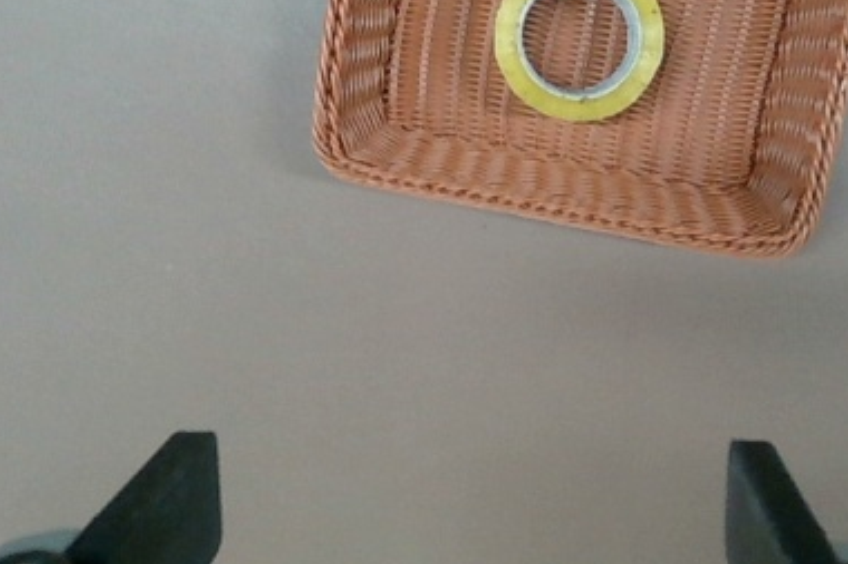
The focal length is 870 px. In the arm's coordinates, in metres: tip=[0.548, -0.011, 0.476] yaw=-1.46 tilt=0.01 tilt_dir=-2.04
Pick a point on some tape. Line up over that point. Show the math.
Tape: pixel (608, 96)
Spot straight below the gripper: (512, 197)
Error right in the picture: about 0.066 m
Error up in the picture: about 0.066 m
Picture right, in the arm's axes = (cos(yaw), sin(yaw)) = (cos(-1.46), sin(-1.46)) = (0.111, -0.994)
Picture up, in the arm's axes = (-sin(yaw), cos(yaw)) = (0.994, 0.111)
Move = error right * picture right + error up * picture up = 0.066 * (0.111, -0.994) + 0.066 * (0.994, 0.111) = (0.073, -0.058) m
Goal = tip + move = (0.548, -0.011) + (0.073, -0.058) = (0.621, -0.069) m
Distance to move = sqrt(0.073^2 + (-0.058)^2) = 0.093 m
Lined up before the move (within 0.02 m)? 0.093 >= 0.02, so no
